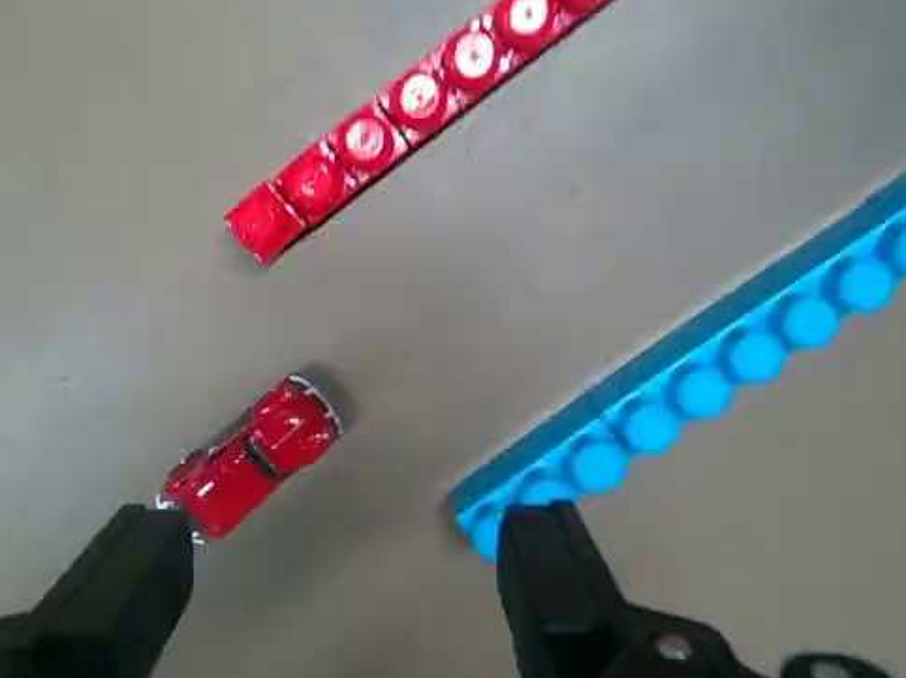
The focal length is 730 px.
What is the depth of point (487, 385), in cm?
41.2
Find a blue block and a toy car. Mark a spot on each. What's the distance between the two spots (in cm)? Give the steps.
Blue block: at (901, 235), depth ≈ 35.0 cm
Toy car: at (286, 432), depth ≈ 38.2 cm
Gap across the image ≈ 31.9 cm
Depth gap = 38.2 - 35.0 = 3.2 cm
Straight-line distance = √(gap across the image² + depth gap²) = √(31.9² + 3.2²) = 32.1 cm
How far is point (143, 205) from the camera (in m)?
0.399
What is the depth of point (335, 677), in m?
0.440
